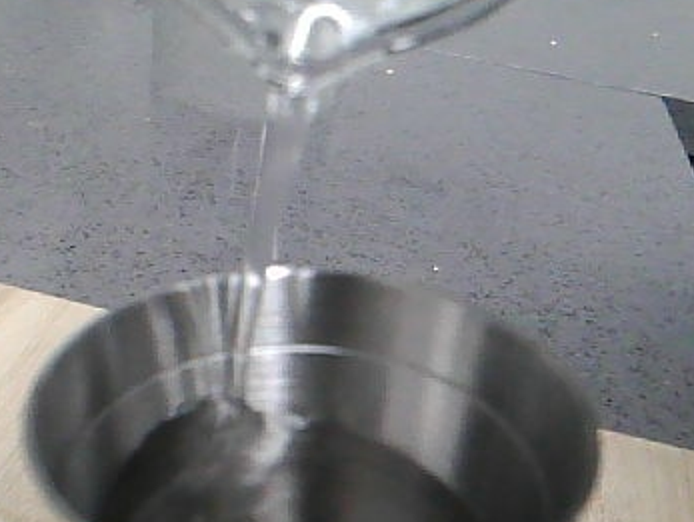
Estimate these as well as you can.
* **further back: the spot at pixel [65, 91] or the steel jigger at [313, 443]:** The spot at pixel [65, 91]
